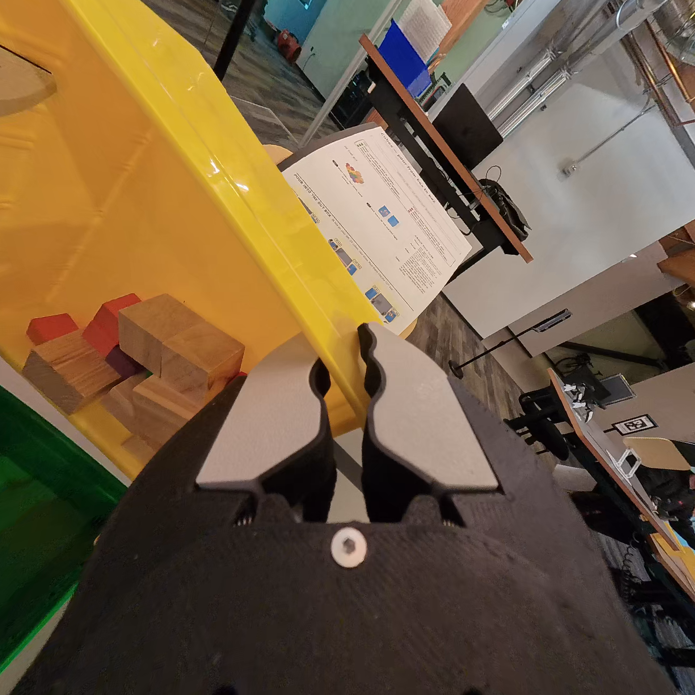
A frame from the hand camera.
- the spot at 577,31 distance to camera: 251 cm
- the spot at 22,602 camera range: 26 cm
- the spot at 58,329 depth from viewpoint: 23 cm
